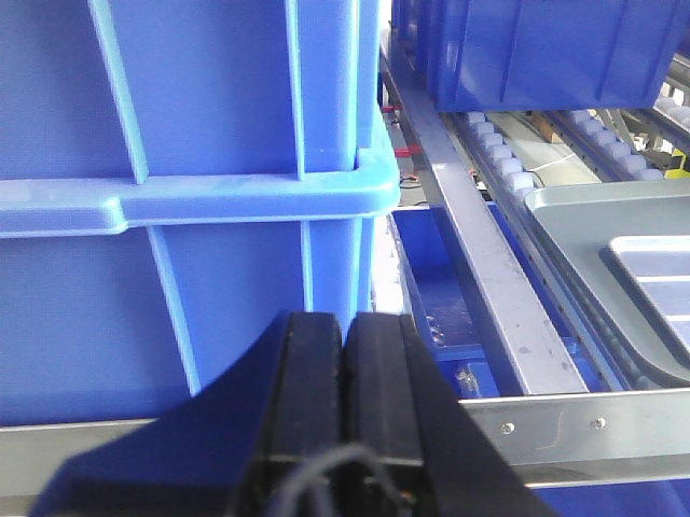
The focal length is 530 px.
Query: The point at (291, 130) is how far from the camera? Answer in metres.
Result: I'd estimate 0.219 metres.
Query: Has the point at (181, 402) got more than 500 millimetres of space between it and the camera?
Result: no
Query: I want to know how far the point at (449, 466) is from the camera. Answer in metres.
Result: Depth: 0.069 metres.
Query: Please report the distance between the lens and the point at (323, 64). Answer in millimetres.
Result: I'd estimate 207 millimetres.
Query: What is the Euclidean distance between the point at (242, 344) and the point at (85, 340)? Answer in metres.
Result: Close to 0.080 metres.
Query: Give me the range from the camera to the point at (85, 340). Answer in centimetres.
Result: 27.8 centimetres.
